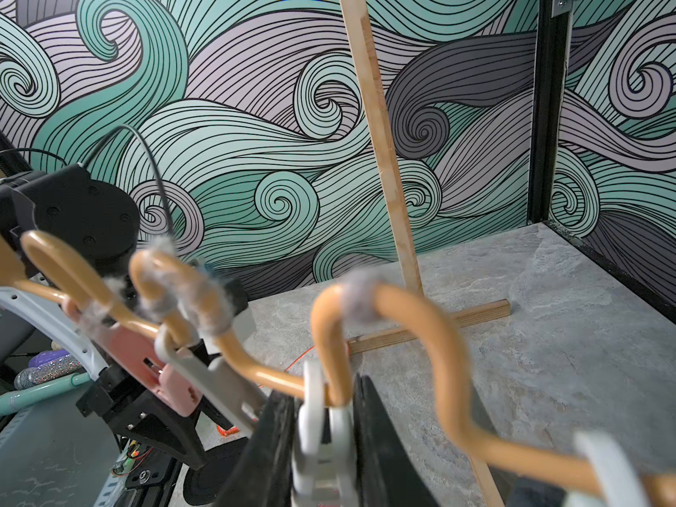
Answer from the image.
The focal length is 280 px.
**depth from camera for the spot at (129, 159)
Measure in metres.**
It's roughly 0.569 metres from the lens.

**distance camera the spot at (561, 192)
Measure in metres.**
Estimated at 0.585 metres.

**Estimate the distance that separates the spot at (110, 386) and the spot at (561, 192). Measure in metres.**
My estimate is 0.745 metres.

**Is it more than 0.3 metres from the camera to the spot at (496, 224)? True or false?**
true

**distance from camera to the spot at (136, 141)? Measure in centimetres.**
Roughly 55.4 centimetres from the viewpoint.

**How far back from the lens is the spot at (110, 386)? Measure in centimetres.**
It's about 20.7 centimetres away.

